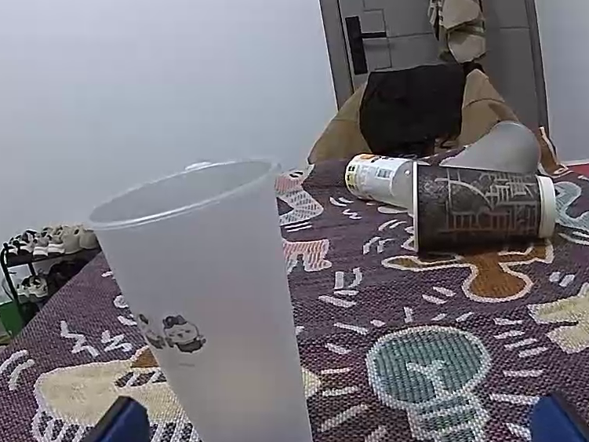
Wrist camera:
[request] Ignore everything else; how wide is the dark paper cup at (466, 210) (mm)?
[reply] Around 72 mm across.
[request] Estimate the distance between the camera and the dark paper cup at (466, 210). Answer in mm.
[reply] 432 mm.
